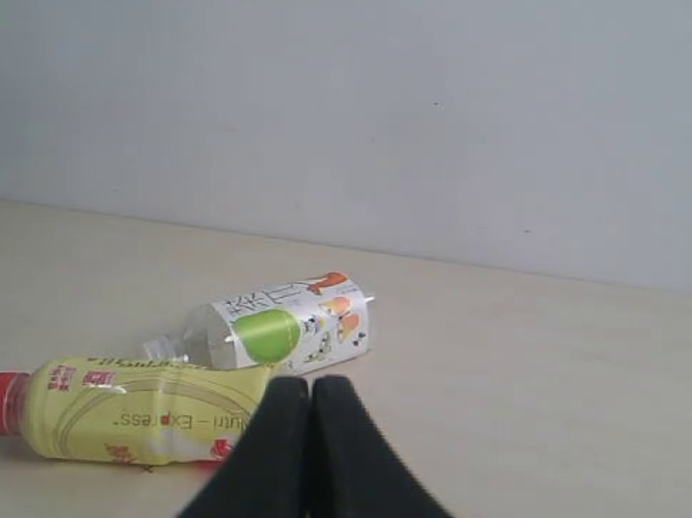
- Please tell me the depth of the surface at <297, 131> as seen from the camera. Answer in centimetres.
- Estimated at 75.0 cm.
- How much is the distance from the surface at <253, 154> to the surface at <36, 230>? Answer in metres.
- About 0.295 m apart.
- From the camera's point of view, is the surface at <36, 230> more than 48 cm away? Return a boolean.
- True
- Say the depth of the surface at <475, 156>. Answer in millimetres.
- 689 mm or so.
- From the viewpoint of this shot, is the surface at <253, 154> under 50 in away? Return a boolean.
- True
